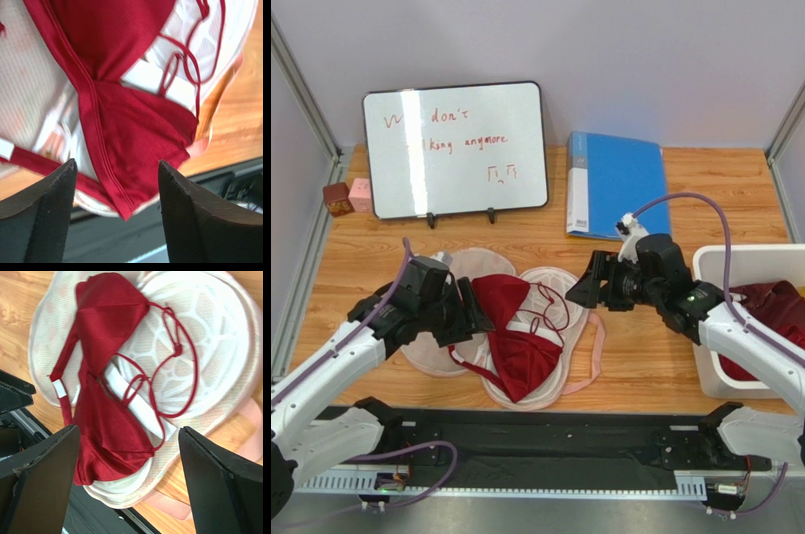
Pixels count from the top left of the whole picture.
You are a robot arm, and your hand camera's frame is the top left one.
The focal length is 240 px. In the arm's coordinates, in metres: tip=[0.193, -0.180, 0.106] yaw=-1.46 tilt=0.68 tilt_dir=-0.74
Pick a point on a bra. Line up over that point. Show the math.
Bra: at (127, 120)
Where the gripper would land: (69, 119)
Gap right in the image ≈ 0.045 m
Gap up in the image ≈ -0.001 m
Image right, in the arm's axes = (cos(yaw), sin(yaw)) = (cos(-1.46), sin(-1.46)) = (0.111, -0.994)
Image up, in the arm's axes = (-sin(yaw), cos(yaw)) = (0.994, 0.111)
Move = gap right · image right + gap up · image up = 0.045 · (0.111, -0.994) + (-0.001) · (0.994, 0.111) = (0.004, -0.045) m
Target = tip + move = (0.193, -0.180) + (0.004, -0.045) = (0.197, -0.225) m
Length of the move = √(0.004² + (-0.045)²) = 0.045 m
Lined up before moving (within 0.02 m)? 0.045 ≥ 0.02, so no
